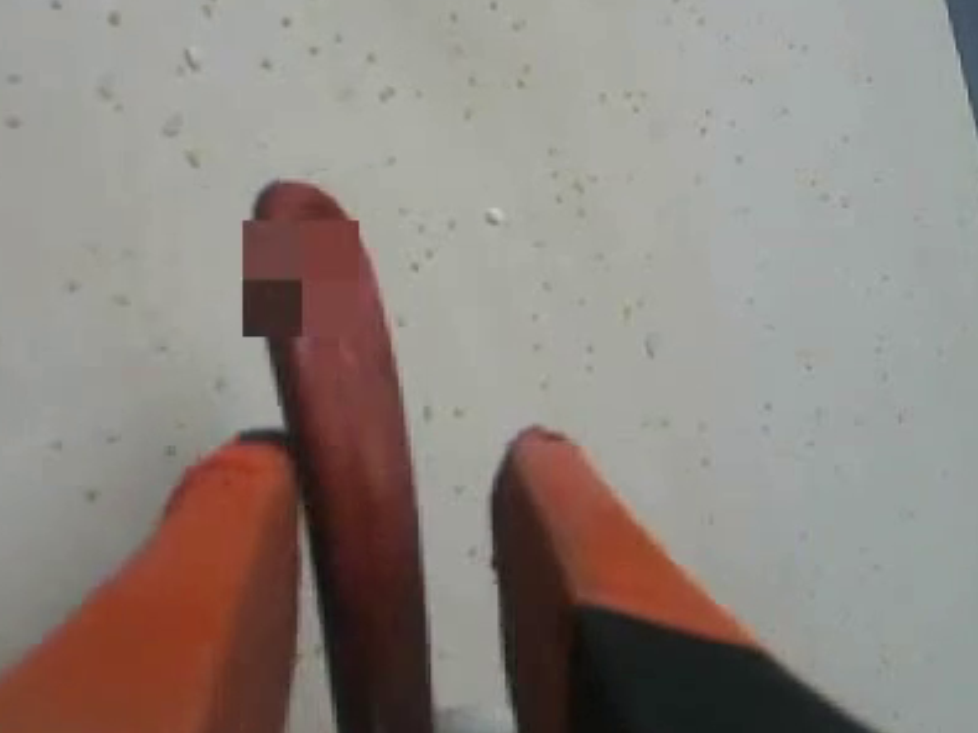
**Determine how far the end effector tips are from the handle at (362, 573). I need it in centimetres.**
Approximately 1 centimetre.

